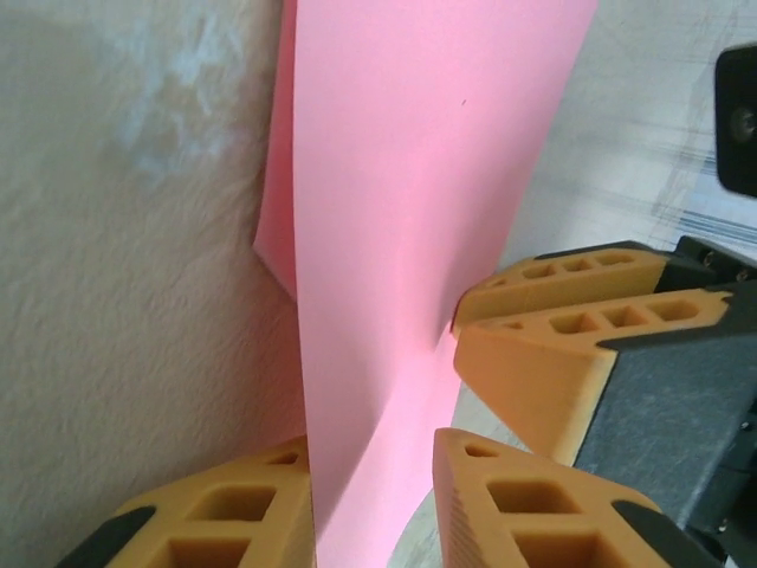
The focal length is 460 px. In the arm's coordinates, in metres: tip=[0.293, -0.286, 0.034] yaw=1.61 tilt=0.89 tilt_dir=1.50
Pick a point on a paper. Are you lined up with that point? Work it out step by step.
Paper: at (414, 178)
Going straight down, the gripper lands at: (339, 423)
Gap right in the picture ≈ 0.028 m
Gap up in the picture ≈ 0.046 m
Picture right, in the arm's axes = (cos(yaw), sin(yaw)) = (cos(1.61), sin(1.61)) = (-0.039, 0.999)
Picture up, in the arm's axes = (-sin(yaw), cos(yaw)) = (-0.999, -0.039)
Move = gap right × picture right + gap up × picture up = 0.028 × (-0.039, 0.999) + 0.046 × (-0.999, -0.039) = (-0.047, 0.026) m
Goal = tip + move = (0.293, -0.286) + (-0.047, 0.026) = (0.246, -0.260) m
Distance to move = √((-0.047)² + 0.026²) = 0.054 m
Lined up (within 0.02 m)? 0.054 ≥ 0.02, so no
